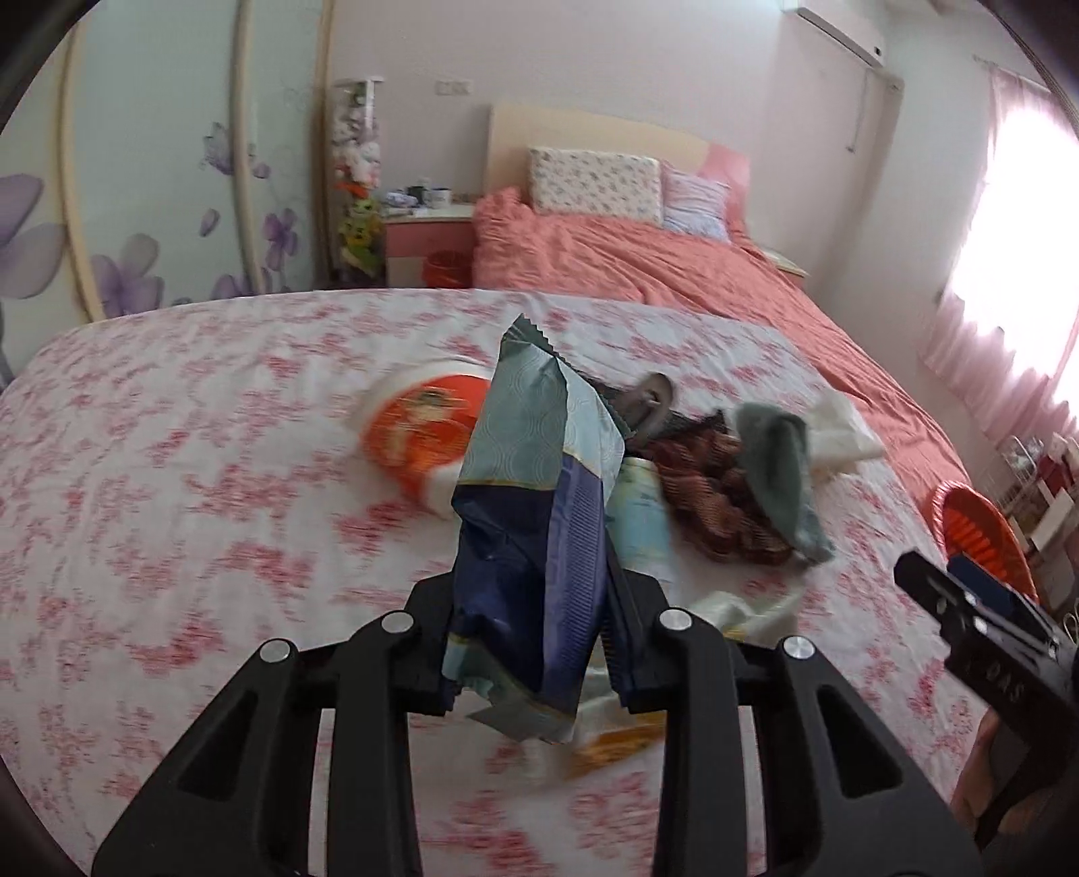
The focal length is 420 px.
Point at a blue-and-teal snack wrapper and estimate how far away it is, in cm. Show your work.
Position in the image: (541, 464)
Edges: (461, 520), (606, 539)
Span in the image = √((606 - 461)² + (539 - 520)²) = 146 px
Real span ≈ 3.1 cm
Distance = focal length · real span / span in the image = 420 · 3.1 / 146 = 8.9 cm
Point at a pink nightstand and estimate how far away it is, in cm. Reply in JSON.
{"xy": [413, 235], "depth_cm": 169.4}
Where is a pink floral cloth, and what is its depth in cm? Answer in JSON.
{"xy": [189, 504], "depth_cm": 18.6}
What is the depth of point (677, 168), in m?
1.826
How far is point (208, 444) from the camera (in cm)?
22.2
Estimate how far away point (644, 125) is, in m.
1.677
